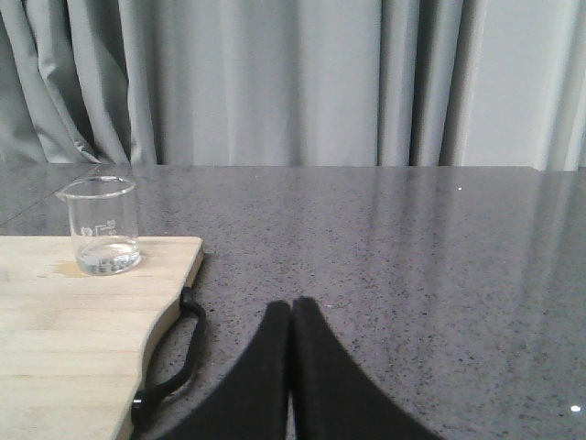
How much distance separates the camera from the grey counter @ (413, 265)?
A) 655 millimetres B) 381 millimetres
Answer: B
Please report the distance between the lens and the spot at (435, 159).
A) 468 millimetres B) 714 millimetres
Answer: B
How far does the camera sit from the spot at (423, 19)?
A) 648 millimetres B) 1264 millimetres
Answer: A
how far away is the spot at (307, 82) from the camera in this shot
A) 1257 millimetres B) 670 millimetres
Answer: B
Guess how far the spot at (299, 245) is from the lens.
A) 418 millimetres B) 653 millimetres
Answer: A
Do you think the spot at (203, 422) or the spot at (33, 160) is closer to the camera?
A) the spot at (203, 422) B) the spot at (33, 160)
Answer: A
